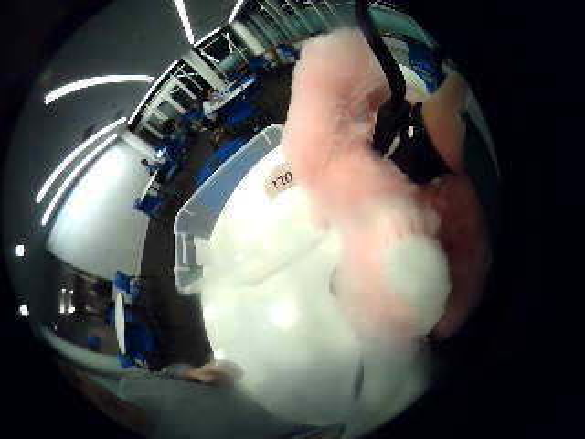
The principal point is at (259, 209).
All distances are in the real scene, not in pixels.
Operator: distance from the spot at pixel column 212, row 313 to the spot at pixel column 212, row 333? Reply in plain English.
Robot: It's about 72 millimeters.
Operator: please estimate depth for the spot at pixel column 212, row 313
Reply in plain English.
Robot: Maybe 395 millimeters.
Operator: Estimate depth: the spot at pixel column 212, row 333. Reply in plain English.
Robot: Approximately 358 millimeters.
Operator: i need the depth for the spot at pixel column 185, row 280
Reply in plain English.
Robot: Roughly 315 millimeters from the viewpoint.
